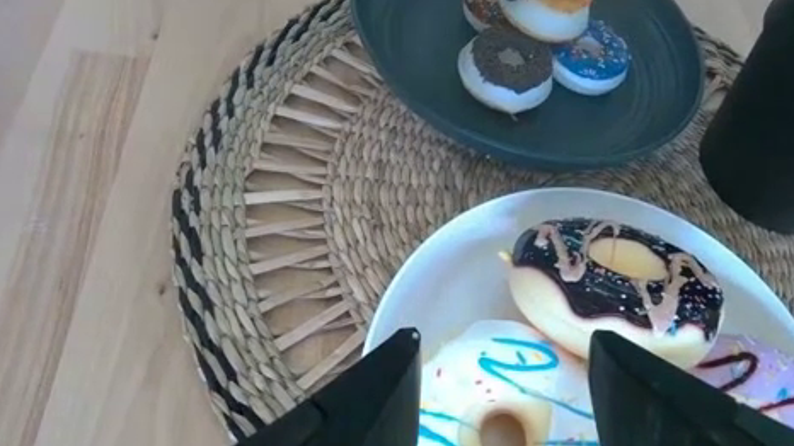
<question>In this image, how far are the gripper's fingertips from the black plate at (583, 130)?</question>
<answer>Around 21.0 cm, I'd say.</answer>
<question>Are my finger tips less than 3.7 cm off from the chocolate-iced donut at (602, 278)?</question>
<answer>No.</answer>
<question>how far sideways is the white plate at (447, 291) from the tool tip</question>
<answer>Close to 1.6 cm left.</answer>
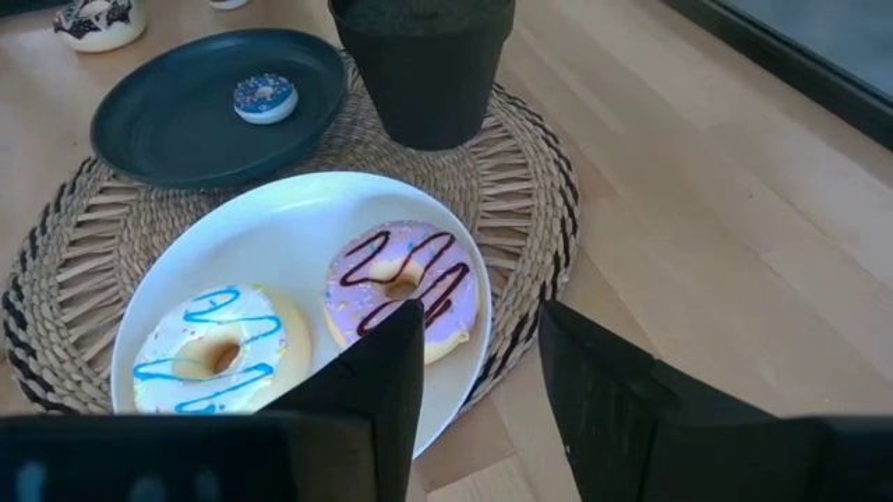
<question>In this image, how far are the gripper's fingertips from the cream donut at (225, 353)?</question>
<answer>Around 17.2 cm, I'd say.</answer>
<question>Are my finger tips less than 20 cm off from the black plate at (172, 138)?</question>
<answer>No.</answer>
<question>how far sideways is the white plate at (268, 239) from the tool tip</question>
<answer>Close to 12.5 cm left.</answer>
